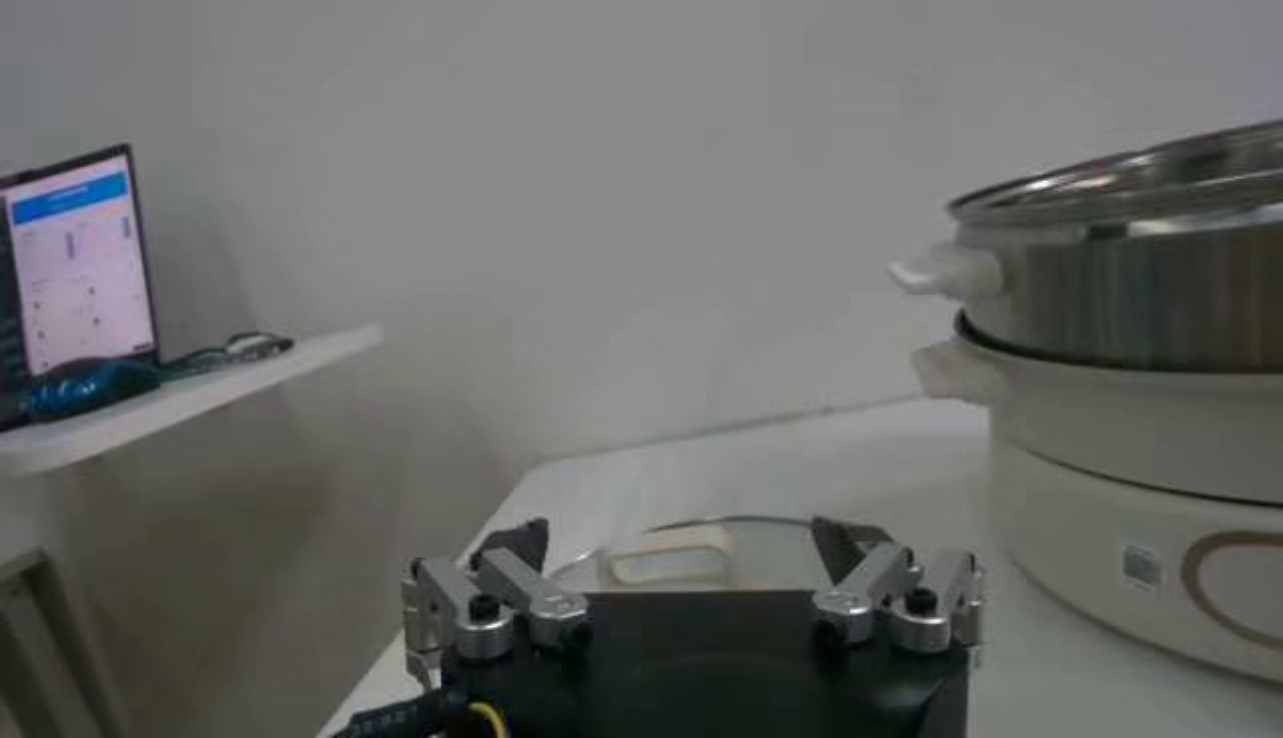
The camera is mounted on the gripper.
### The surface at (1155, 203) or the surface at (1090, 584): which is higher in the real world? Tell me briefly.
It's the surface at (1155, 203).

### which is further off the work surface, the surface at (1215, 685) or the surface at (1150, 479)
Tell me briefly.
The surface at (1150, 479) is higher.

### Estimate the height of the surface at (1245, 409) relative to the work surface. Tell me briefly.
Its height is 5.3 in.

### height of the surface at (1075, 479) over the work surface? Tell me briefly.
It's 3.4 in up.

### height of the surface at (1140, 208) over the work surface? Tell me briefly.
It's 8.4 in up.

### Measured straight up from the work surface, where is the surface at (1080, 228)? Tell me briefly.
Its height is 8.2 in.

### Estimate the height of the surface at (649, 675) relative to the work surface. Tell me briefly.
Its height is 6.8 in.

